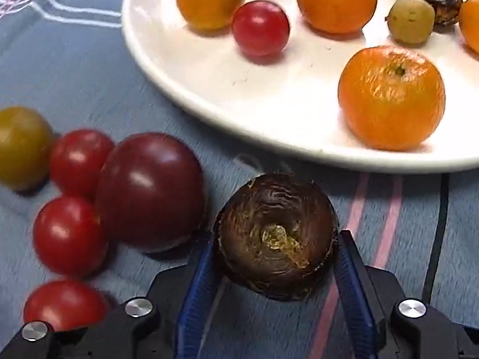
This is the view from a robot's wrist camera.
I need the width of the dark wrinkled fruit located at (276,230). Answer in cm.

3.9 centimeters

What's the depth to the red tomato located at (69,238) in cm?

10.4 centimeters

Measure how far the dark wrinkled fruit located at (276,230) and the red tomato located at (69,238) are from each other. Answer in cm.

7.0 centimeters

